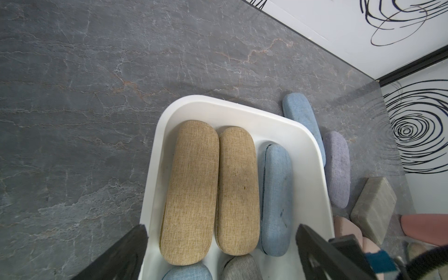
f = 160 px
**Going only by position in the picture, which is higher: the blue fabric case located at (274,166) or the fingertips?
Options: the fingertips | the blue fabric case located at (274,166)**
the blue fabric case located at (274,166)

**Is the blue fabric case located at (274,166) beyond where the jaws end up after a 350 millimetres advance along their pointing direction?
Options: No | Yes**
No

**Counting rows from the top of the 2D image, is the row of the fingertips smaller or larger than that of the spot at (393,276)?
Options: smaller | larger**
smaller

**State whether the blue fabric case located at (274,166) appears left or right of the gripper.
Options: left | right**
right

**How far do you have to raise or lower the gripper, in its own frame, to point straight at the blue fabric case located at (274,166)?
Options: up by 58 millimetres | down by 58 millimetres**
down by 58 millimetres

